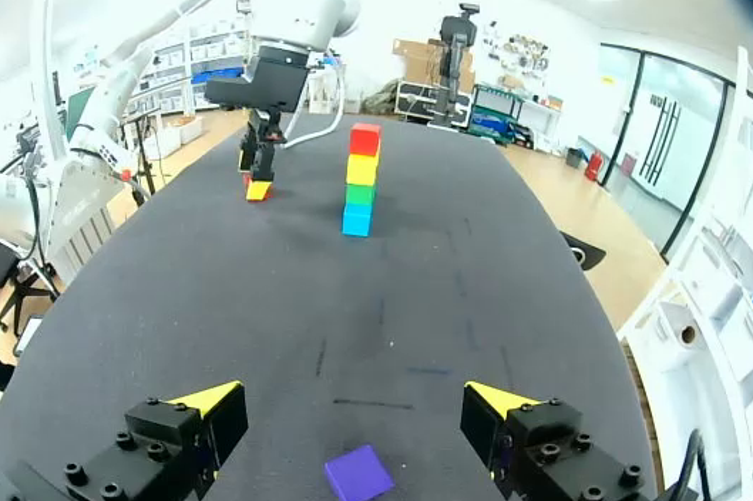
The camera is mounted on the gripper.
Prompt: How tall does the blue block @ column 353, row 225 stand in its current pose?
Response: 2.2 cm.

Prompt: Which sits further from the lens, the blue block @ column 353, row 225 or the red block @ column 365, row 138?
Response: The blue block.

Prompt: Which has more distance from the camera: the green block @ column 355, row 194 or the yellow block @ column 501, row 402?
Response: The green block.

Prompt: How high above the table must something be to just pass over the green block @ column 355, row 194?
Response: 5.3 cm.

